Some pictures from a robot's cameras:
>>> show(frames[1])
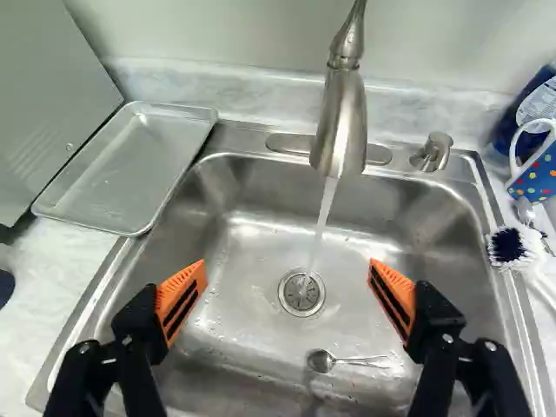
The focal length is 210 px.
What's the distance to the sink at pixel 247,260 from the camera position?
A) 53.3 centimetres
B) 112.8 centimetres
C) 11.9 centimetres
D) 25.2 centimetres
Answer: A
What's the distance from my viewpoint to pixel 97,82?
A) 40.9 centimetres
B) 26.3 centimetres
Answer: A
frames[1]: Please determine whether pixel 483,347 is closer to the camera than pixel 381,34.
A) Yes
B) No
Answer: A
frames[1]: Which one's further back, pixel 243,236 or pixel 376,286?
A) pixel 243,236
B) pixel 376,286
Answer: A
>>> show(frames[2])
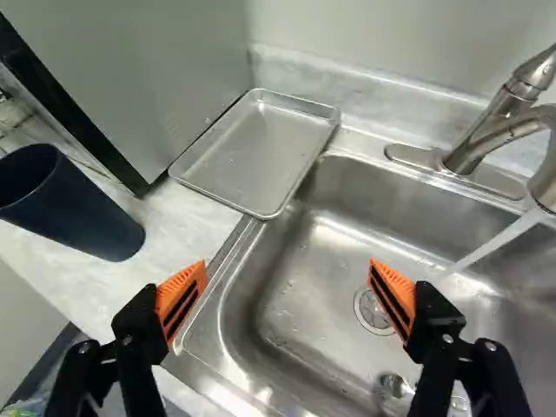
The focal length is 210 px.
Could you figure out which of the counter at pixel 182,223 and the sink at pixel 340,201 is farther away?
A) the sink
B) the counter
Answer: A
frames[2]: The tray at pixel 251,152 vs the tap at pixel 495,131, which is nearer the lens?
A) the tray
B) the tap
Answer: B
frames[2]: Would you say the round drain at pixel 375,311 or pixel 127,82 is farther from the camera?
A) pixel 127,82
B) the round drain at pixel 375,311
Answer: B
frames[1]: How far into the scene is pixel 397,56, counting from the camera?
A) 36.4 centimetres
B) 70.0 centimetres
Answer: A
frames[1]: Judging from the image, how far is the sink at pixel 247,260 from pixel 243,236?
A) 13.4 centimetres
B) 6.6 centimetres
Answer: B
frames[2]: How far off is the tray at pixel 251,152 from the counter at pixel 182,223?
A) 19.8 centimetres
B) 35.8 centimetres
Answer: A
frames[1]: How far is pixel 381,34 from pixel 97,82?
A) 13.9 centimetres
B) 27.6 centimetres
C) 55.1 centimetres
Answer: C
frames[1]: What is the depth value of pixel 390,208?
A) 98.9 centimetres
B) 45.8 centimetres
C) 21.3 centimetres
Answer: B
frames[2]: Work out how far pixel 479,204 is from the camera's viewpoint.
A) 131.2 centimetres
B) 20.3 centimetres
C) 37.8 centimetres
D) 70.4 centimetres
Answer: C
